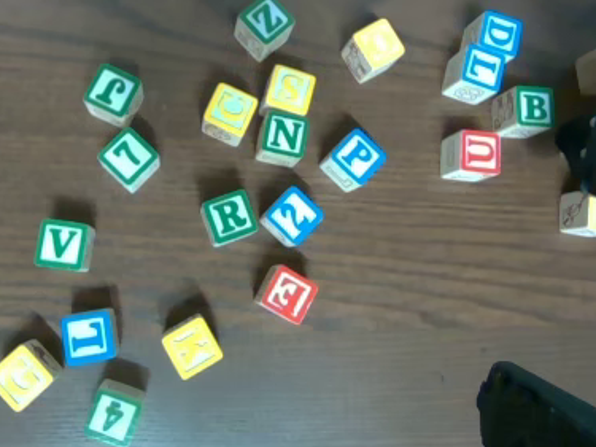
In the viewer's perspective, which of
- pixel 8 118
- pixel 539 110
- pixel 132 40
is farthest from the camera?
pixel 539 110

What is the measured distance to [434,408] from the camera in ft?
1.284

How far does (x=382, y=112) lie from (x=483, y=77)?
75 mm

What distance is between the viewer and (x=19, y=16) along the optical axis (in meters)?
0.349

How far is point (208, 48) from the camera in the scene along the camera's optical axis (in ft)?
1.244

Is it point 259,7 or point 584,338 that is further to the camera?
point 584,338

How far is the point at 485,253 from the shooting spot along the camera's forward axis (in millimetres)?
413

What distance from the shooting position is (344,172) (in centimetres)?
36.4

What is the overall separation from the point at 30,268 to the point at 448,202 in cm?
30.9

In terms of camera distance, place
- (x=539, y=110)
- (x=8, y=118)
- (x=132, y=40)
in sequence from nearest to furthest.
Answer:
(x=8, y=118) → (x=132, y=40) → (x=539, y=110)

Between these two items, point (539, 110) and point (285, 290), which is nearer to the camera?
point (285, 290)

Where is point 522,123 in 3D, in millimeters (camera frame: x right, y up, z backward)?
(161, 73, -397)

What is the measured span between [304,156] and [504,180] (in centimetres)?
15.9

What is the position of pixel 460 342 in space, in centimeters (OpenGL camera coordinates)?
(11.7, -8.8, -40.1)

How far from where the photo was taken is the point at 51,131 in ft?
1.136

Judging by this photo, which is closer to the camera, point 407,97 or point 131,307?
point 131,307

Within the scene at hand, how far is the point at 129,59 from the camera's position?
1.196 feet

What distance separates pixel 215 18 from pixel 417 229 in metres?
0.220

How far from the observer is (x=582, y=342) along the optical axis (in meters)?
0.424

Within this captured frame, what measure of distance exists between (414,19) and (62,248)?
1.043 ft

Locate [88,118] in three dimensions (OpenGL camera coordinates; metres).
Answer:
(-0.151, 0.075, -0.353)

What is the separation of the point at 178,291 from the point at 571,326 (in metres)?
0.298

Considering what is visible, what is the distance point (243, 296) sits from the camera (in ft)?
1.204
